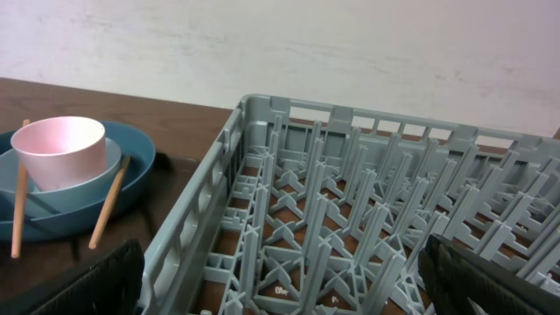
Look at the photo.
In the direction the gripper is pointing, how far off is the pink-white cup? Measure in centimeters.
20.4
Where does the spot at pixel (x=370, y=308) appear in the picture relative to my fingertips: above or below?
below
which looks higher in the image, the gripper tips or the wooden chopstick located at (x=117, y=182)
the wooden chopstick located at (x=117, y=182)
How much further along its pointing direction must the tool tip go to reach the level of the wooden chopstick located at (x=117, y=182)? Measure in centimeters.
17.7
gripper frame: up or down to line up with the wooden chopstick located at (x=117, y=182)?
down
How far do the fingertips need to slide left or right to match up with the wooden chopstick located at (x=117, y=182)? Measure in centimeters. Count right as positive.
-16.3
